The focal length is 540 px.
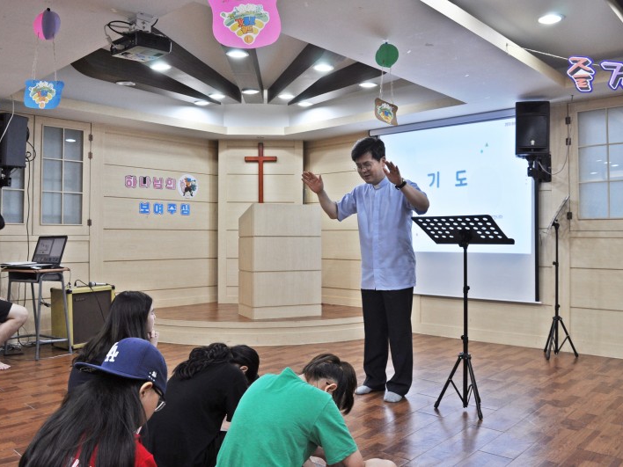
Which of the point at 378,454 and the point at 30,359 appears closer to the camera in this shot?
the point at 378,454

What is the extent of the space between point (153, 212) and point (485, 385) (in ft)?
14.8

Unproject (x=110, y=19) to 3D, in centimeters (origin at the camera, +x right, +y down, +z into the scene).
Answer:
(-126, -134, 340)

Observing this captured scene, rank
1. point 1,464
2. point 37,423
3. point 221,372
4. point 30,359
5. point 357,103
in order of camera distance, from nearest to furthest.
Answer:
point 221,372
point 1,464
point 37,423
point 30,359
point 357,103

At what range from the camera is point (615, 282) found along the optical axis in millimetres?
5068

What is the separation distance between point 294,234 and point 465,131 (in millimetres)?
2196

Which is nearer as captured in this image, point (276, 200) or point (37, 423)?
point (37, 423)

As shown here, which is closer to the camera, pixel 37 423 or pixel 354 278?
pixel 37 423

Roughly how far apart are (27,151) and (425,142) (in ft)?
14.3

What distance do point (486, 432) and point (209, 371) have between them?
185 centimetres

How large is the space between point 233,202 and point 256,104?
52.6 inches

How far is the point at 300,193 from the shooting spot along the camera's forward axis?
734 cm

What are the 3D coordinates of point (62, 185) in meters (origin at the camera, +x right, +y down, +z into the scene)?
(-2.79, -0.54, 6.06)

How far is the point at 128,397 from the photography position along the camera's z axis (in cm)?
109

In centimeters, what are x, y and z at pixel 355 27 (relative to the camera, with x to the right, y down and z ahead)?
(30, -138, 361)

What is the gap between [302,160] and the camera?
24.0ft

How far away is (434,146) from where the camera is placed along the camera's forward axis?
241 inches

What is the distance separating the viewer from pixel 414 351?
5.28 m

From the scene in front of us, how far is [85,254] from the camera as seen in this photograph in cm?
618

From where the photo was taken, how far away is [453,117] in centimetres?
598

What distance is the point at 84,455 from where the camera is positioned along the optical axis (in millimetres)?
974

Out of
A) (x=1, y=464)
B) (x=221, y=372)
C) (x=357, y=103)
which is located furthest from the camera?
(x=357, y=103)

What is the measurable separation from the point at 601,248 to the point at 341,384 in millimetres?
4275
